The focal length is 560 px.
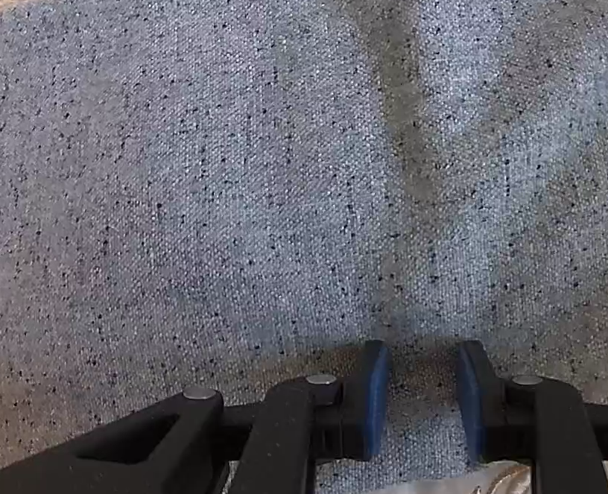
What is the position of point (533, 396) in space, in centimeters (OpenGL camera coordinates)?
(4.1, -2.8, -9.3)

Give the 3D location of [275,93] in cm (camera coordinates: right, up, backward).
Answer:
(-1.0, 4.5, -16.2)

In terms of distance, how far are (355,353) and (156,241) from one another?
66 mm

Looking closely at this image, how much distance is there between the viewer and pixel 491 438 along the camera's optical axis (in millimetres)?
94

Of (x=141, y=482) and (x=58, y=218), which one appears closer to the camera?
(x=141, y=482)

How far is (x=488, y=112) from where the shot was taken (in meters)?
0.146

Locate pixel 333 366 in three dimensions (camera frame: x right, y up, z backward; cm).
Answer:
(0.7, -3.1, -14.5)

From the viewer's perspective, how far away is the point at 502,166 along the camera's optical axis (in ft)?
0.467

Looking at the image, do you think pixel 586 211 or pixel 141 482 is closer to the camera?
pixel 141 482

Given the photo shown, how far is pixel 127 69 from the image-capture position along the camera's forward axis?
173 mm

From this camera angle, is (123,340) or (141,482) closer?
(141,482)

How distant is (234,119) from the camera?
16.3 cm

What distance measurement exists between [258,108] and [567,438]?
0.407 feet

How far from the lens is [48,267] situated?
0.550 ft

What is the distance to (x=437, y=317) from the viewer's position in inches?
5.59

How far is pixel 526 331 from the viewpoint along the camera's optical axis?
138 mm

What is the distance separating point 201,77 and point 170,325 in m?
0.075

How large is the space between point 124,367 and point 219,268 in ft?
0.138

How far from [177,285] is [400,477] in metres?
0.082

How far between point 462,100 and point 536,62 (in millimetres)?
27

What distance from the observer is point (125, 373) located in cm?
15.8
